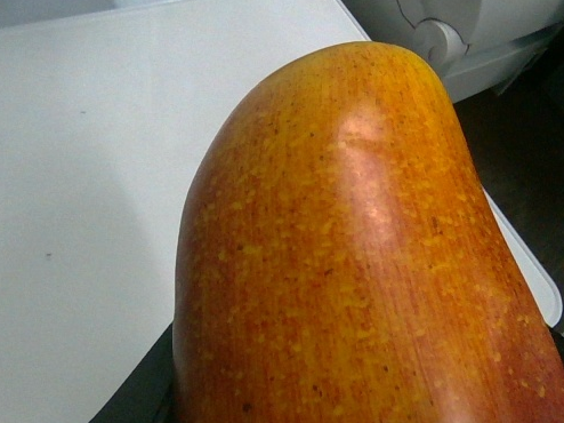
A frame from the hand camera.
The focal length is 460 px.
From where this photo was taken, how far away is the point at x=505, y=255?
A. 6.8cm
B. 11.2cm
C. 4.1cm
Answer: A. 6.8cm
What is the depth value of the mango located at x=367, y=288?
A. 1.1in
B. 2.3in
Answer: B. 2.3in
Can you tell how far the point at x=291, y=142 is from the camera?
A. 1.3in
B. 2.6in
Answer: B. 2.6in
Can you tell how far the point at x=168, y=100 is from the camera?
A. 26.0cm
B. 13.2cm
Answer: A. 26.0cm
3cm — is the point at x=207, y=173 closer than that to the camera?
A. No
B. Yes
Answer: A. No
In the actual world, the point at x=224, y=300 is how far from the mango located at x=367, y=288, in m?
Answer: 0.019m
